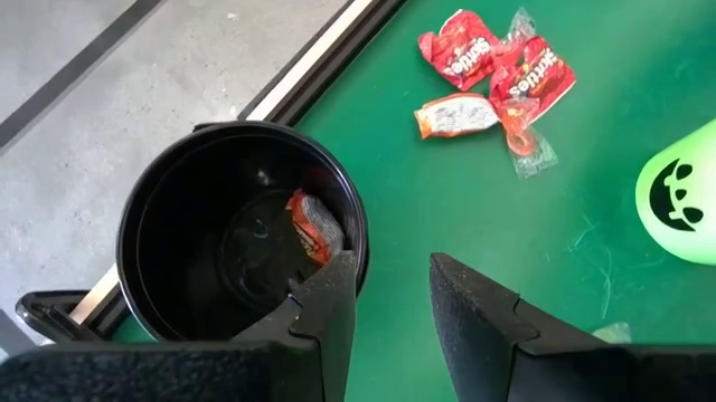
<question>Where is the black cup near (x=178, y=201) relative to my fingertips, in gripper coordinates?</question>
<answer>left 13.9 centimeters, then down 2.9 centimeters, then forward 14.1 centimeters</answer>
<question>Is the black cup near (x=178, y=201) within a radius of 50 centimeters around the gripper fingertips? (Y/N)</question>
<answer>Y</answer>
